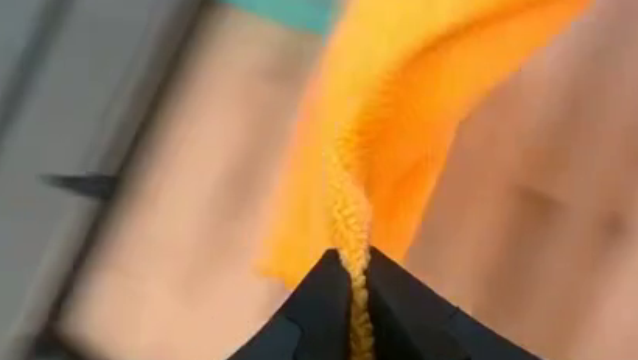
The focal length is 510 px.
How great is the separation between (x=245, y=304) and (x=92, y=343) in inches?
6.48

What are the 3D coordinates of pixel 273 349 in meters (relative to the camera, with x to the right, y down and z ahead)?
(-0.006, 0.021, 0.063)

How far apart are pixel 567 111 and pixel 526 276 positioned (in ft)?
0.401

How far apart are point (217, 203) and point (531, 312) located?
0.874 ft

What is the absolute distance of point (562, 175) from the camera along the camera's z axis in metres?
0.361

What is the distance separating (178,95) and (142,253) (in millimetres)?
154

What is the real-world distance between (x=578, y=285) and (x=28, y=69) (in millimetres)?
2030

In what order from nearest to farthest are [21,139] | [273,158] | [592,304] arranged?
[592,304] < [273,158] < [21,139]

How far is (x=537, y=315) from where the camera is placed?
0.349 metres

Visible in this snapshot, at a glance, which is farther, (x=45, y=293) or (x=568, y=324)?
(x=45, y=293)

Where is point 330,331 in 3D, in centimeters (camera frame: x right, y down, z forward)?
(0.2, 2.0, 6.8)

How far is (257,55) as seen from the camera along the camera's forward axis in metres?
0.463

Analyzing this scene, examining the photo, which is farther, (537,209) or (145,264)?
(145,264)

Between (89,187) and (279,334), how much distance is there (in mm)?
456

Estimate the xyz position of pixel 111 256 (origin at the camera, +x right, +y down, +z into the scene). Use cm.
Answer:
(-20.0, 7.3, 47.6)

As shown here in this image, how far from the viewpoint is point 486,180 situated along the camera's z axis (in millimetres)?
377

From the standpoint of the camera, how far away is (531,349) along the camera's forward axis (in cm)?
34.7

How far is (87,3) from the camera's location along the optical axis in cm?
180.4

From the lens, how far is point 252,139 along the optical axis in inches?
17.65

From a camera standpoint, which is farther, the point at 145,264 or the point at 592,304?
the point at 145,264

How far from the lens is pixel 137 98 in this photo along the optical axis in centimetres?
48.6

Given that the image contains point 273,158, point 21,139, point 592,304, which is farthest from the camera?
point 21,139

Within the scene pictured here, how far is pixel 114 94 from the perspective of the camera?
5.496 ft
